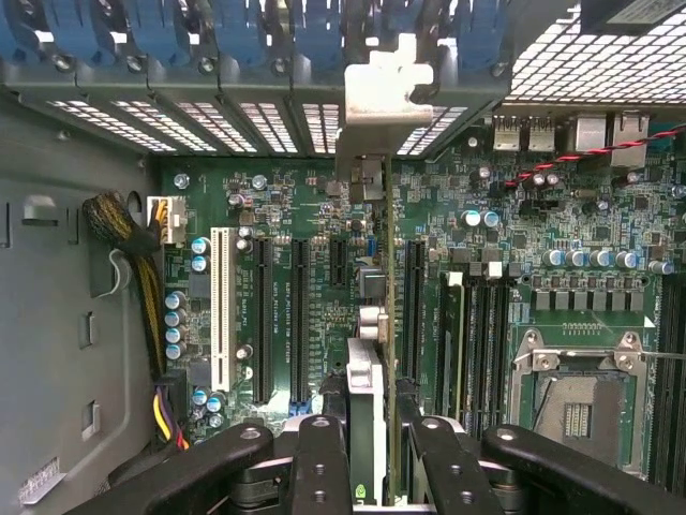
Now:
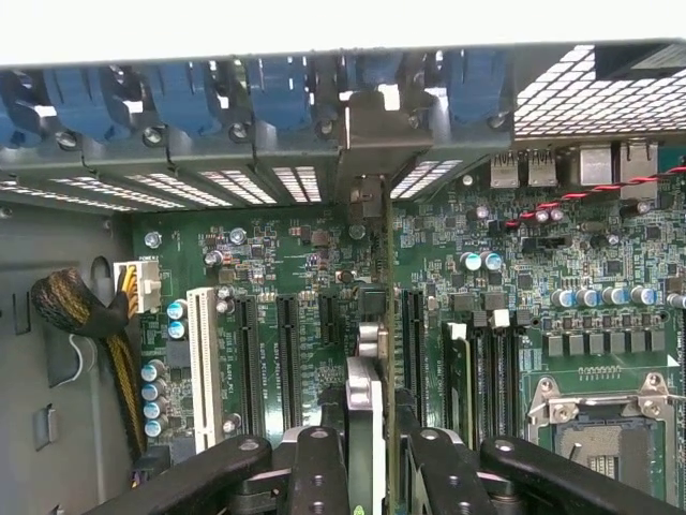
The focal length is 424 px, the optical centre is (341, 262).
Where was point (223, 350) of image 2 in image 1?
[240, 286]
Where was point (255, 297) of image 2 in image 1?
[272, 239]
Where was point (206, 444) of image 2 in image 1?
[220, 367]
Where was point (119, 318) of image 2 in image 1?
[154, 240]
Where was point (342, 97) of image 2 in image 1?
[368, 42]
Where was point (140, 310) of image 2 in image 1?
[169, 241]
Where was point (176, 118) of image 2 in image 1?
[231, 48]
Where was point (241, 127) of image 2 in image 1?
[282, 62]
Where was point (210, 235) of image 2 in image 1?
[234, 180]
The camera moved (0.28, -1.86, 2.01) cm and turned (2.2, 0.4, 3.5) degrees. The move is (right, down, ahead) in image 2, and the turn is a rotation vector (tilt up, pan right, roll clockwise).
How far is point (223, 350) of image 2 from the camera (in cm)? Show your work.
Match in image 1: (240, 286)
Lens distortion: small
With the camera's turn undone = (240, 286) rotated by (-2.2, -0.4, -3.5) degrees = (239, 309)
Shift in y = 309 - 350 = -41 px
Pixels from centre = 309 - 262 = 47 px
Depth = (focal length * move down - pixels from centre * move ahead) / shift = (424 * (-1.86) - 47 * 2.01) / (-41) = (-788.64 - 94.47) / (-41) = -883.11 / (-41) = 21.5 cm
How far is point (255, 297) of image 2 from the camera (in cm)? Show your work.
Match in image 1: (272, 239)
Lens distortion: small
With the camera's turn undone = (272, 239) rotated by (-2.2, -0.4, -3.5) degrees = (268, 260)
Shift in y = 260 - 297 = -37 px
Pixels from centre = 260 - 262 = -2 px
Depth = (focal length * move down - pixels from centre * move ahead) / shift = (424 * (-1.86) - (-2) * 2.01) / (-37) = (-788.64 - (-4.02)) / (-37) = -784.62 / (-37) = 21.2 cm
